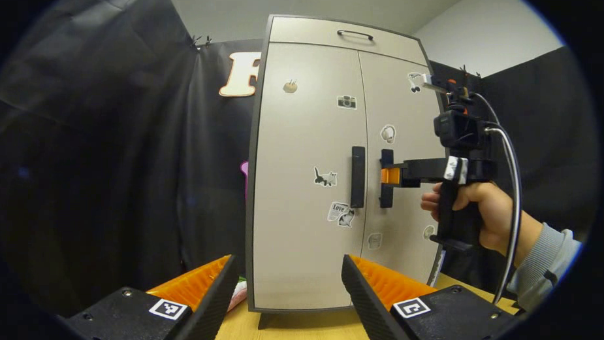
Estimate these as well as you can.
Q: Quick check: how far is the beige shoe cabinet @ (302, 189) from the spot at pixel (288, 9) (cm)?
A: 222.7 cm
Q: Relative to the camera, is the dark handle @ (354, 34) nearer than the spot at pixel (290, 304)?
A: no
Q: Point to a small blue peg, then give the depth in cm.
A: I can't spot any small blue peg.
